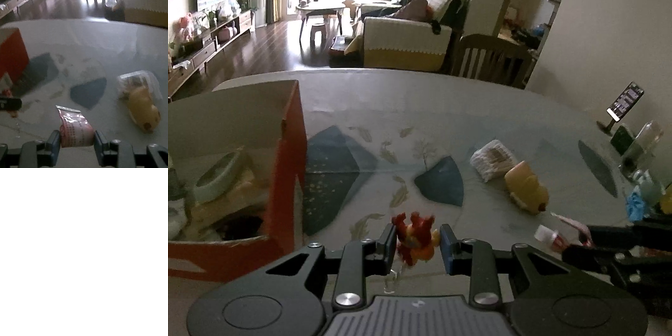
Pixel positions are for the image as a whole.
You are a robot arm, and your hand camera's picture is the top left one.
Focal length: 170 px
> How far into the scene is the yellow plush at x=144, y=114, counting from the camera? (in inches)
10.2 inches
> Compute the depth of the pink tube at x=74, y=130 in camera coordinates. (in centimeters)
12.3 centimeters
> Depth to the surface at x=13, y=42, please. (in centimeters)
36.8 centimeters
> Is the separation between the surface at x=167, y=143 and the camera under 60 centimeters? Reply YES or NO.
YES
